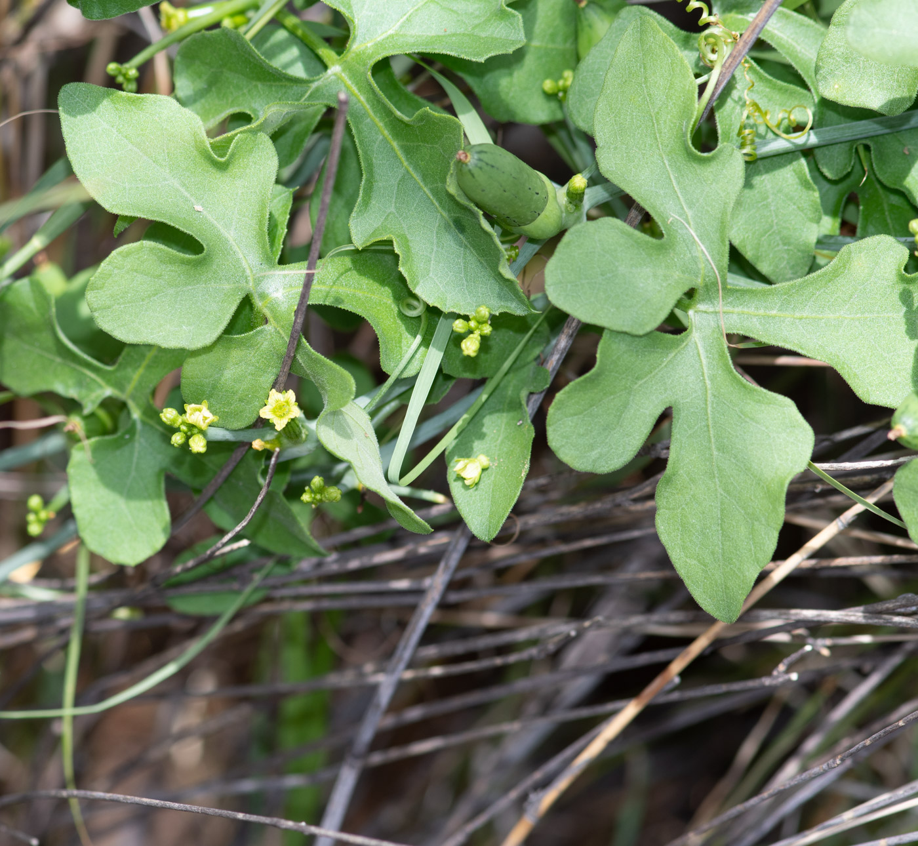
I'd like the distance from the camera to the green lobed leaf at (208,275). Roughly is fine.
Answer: Roughly 385 mm.
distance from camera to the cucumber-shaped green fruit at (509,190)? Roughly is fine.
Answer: Roughly 356 mm.
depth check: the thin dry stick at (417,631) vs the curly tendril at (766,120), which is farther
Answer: The thin dry stick.
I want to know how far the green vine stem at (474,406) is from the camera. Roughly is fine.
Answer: Roughly 398 mm.
